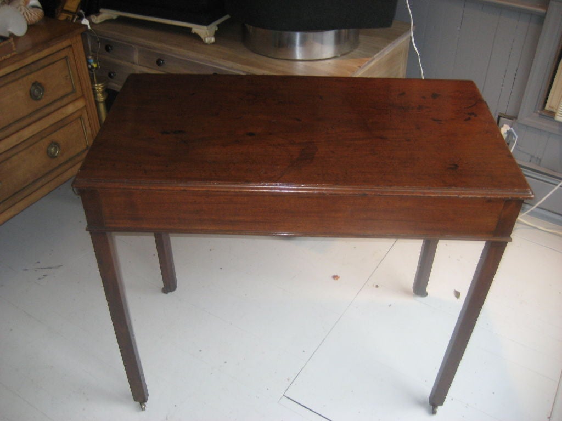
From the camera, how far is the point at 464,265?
1600mm

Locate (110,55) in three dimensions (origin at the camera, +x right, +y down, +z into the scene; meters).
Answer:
(-0.55, -0.50, 1.78)

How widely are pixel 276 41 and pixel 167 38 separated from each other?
36 centimetres

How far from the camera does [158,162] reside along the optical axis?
906 mm

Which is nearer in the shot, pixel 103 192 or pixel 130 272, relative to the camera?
pixel 103 192

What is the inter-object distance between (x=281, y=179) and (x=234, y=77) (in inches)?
16.5

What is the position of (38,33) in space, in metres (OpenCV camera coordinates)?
(-0.67, -0.49, 1.52)

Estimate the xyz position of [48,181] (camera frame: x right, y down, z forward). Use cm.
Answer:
(-68, -8, 162)

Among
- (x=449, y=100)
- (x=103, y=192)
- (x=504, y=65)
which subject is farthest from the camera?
(x=504, y=65)

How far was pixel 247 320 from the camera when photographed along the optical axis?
141 cm

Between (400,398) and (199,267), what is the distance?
0.66m

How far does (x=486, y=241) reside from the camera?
933 mm

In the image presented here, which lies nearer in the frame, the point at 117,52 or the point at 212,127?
the point at 212,127

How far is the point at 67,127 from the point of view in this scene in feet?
5.38

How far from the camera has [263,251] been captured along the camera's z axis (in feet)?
5.37

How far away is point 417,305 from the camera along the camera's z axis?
1467mm

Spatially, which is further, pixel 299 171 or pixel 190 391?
pixel 190 391

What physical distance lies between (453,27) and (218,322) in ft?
3.81

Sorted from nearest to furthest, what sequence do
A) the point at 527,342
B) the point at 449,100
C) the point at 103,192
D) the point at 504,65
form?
1. the point at 103,192
2. the point at 449,100
3. the point at 527,342
4. the point at 504,65

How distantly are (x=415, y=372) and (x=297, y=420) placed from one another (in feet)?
1.01

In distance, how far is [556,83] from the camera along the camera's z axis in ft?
5.14

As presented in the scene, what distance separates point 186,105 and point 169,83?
0.12 meters

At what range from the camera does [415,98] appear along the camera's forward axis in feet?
3.64
